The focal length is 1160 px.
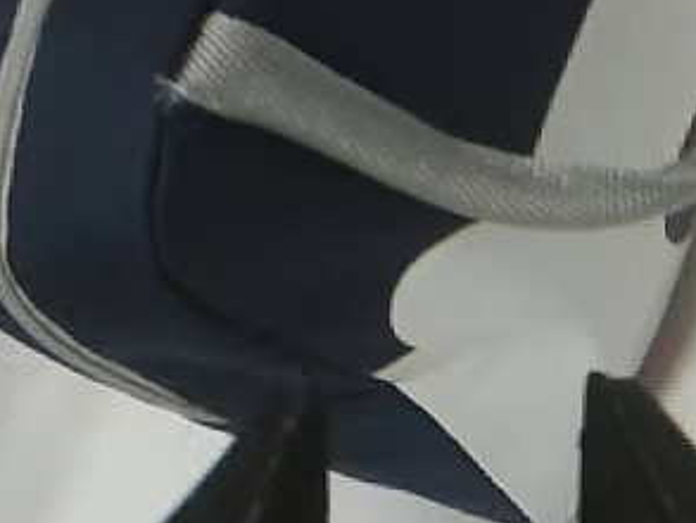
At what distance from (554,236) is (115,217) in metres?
0.115

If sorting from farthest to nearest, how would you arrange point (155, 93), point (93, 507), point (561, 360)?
point (93, 507) → point (561, 360) → point (155, 93)

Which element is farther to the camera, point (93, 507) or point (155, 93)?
point (93, 507)

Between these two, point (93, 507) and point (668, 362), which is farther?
point (93, 507)

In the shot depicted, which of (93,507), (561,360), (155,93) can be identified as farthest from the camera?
(93,507)

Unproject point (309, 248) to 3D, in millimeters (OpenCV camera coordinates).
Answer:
(-8, -3, 258)

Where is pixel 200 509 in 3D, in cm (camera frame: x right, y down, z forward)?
(-1.1, 1.9, 9.4)

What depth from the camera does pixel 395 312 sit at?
286 mm

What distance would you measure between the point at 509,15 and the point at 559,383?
0.114 m

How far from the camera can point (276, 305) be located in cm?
26.5

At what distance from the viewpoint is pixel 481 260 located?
28.6cm

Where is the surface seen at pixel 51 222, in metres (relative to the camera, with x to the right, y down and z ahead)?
(-0.063, -0.009, 0.257)

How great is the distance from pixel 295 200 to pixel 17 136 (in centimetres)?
6.3

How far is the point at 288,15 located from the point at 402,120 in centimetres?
3.4

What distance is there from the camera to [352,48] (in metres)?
0.244

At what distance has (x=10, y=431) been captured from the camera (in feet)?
1.853

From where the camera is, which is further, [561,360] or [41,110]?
[561,360]

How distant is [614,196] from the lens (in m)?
0.258

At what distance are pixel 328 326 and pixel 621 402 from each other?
17.2cm

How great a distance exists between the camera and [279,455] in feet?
0.330

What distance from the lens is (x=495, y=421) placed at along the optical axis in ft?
1.094

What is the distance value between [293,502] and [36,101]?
178 millimetres

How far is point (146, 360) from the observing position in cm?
29.1
